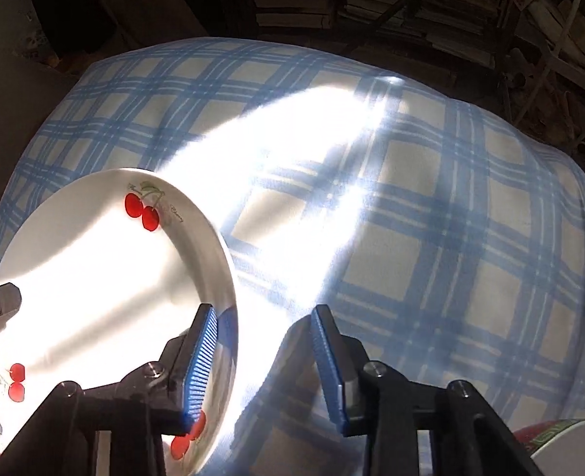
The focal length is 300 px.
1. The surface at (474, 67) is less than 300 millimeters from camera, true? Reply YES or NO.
NO.
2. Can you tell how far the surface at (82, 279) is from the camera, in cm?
Approximately 14.9 centimeters.
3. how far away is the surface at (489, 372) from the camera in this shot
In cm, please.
Approximately 10.3 centimeters.
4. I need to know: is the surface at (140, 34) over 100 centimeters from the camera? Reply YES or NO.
NO.
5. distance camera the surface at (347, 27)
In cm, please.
Approximately 61.9 centimeters.
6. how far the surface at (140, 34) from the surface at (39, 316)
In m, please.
Approximately 0.817 meters.
